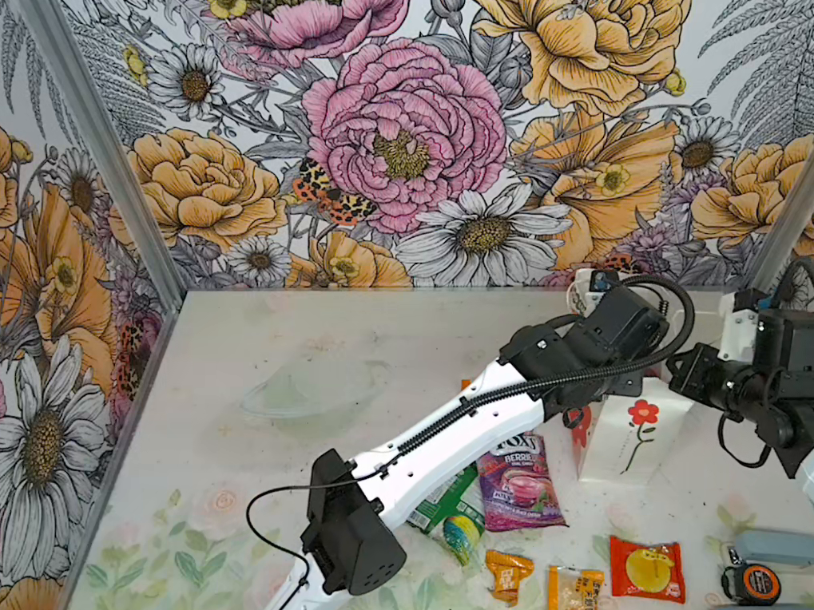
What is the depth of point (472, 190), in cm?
108.8
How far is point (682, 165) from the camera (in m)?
1.060
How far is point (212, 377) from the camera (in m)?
1.095
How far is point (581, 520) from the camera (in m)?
0.930
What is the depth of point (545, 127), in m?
1.004
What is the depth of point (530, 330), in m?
0.588
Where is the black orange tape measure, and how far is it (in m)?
(749, 585), 0.834 m
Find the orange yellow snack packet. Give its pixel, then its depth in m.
(572, 596), 0.836 m
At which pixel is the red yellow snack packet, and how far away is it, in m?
(656, 572), 0.861 m
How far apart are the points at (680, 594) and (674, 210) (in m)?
0.673
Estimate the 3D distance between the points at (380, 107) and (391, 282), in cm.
37.9
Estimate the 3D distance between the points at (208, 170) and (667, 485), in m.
0.930
